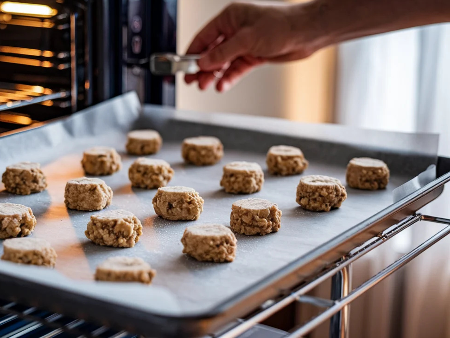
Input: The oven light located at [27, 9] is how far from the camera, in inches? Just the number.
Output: 42.6
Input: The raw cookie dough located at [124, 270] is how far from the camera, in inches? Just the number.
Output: 31.6
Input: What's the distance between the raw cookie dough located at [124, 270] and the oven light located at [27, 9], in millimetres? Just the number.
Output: 391
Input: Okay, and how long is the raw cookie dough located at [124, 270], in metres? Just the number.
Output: 0.047
